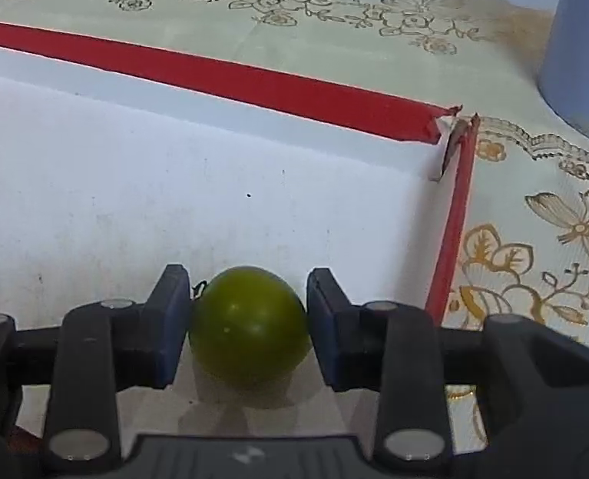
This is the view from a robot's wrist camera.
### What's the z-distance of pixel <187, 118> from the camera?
0.278 m

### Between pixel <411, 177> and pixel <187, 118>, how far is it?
0.114 m

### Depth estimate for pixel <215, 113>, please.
0.273 m

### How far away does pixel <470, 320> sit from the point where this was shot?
0.199 m

